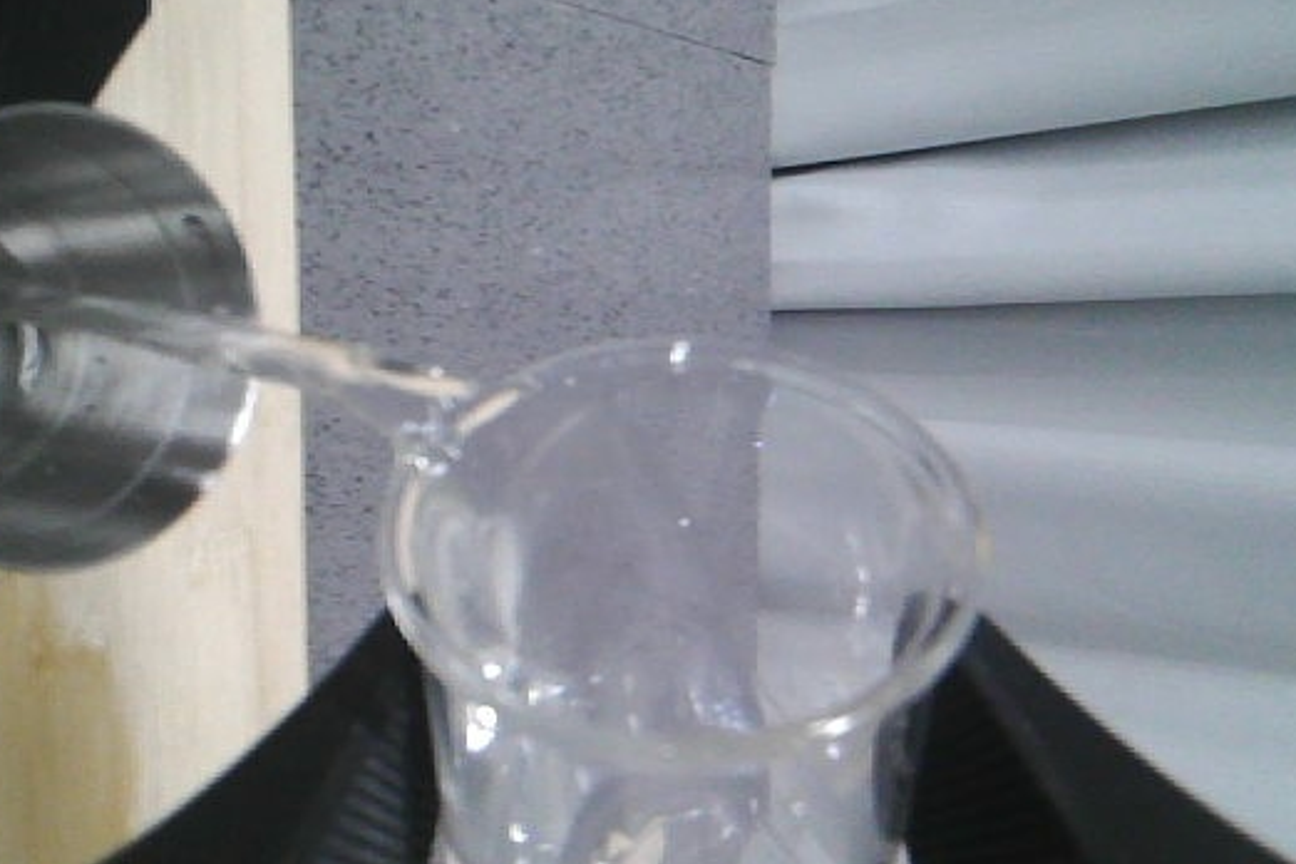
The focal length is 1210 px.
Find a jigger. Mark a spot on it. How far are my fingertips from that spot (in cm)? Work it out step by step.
Where the fingertips would meet: pixel (694, 691), depth ≈ 11.7 cm
Jigger: pixel (60, 363), depth ≈ 13.0 cm
Ahead = object depth - fingertip depth = 13.0 - 11.7 = 1.3 cm
Right of the fingertips ≈ -6.7 cm
Down from the fingertips ≈ -3.2 cm
Total distance = √(ahead² + right² + down²) = √(1.3² + (-6.7)² + (-3.2)²) = 7.5 cm
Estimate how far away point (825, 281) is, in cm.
57.9
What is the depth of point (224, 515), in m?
0.300
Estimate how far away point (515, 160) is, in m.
0.421
